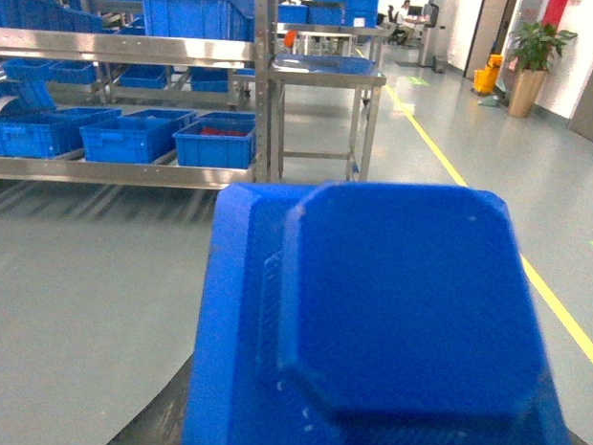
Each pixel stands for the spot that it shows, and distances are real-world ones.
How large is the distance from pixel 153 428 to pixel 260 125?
6.080 ft

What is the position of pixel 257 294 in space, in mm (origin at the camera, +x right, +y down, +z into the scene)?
(-7, 12, 66)

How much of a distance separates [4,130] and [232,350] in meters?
2.278

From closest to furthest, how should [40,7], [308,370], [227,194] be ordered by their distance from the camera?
[308,370] < [227,194] < [40,7]

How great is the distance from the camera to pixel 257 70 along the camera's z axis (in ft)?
5.610

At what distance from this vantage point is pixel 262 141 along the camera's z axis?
1.887m

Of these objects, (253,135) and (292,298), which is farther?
(253,135)

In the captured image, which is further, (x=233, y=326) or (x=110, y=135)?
(x=110, y=135)

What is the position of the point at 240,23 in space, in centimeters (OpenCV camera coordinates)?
(-25.1, -89.7, 175.3)

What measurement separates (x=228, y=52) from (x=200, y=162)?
52.1cm

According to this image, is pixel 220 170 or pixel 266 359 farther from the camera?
pixel 220 170

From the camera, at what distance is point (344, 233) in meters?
0.061

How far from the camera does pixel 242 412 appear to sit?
0.060 meters

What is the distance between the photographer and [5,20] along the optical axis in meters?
1.578

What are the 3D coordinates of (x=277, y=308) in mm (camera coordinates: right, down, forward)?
(-3, 14, 62)

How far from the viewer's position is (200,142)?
1.803m

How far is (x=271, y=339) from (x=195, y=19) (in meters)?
1.711

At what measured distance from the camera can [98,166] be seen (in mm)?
1830

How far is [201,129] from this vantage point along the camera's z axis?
221.4 cm

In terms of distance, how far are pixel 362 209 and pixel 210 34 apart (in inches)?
66.53

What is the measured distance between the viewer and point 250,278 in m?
0.068

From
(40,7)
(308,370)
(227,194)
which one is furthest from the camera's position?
(40,7)

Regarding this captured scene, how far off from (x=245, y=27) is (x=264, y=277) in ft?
6.695
